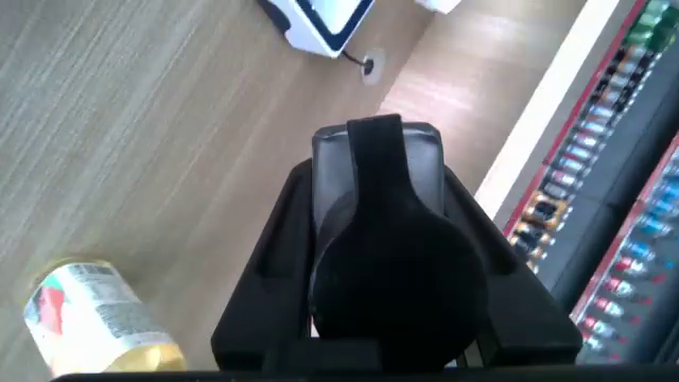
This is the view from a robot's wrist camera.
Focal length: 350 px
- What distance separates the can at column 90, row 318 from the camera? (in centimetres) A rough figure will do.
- About 25cm.
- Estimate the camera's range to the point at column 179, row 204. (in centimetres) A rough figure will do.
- About 37cm.
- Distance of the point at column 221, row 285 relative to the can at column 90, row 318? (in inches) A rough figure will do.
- About 9in.
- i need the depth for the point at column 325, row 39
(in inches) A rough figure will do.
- About 13in.
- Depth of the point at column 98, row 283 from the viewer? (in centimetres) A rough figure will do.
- About 27cm.
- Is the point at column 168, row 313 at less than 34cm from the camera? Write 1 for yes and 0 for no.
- 0
